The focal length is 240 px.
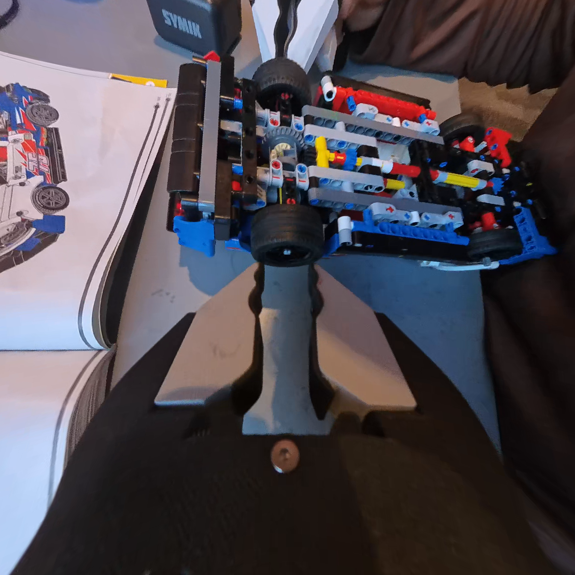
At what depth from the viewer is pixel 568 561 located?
176 millimetres

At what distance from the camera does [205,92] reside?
0.138 m

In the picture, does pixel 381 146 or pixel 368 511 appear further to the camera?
pixel 381 146

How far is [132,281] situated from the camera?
0.188 metres

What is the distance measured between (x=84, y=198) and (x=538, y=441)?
377 millimetres

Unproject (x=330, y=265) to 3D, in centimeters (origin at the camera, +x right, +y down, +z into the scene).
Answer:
(3.8, -1.9, 21.3)

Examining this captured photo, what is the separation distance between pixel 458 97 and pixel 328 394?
394mm

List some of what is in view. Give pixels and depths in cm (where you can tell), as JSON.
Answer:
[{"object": "grey table", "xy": [389, 311]}, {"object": "open instruction booklet", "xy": [62, 186], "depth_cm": 18.8}, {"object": "black case", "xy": [193, 25], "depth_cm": 23.2}, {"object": "lego car", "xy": [342, 161], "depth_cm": 15.8}]

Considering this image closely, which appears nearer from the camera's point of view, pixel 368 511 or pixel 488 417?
pixel 368 511

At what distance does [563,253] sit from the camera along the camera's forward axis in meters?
0.174

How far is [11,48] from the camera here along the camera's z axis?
23.0 cm

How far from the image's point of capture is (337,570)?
3.7cm

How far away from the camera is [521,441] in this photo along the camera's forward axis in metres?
0.180

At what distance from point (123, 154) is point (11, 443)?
21.2cm

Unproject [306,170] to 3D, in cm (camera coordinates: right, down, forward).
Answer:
(1.1, -6.9, 14.2)

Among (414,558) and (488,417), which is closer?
(414,558)

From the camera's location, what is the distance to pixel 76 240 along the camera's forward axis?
166 millimetres

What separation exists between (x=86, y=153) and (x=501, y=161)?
34.2 cm
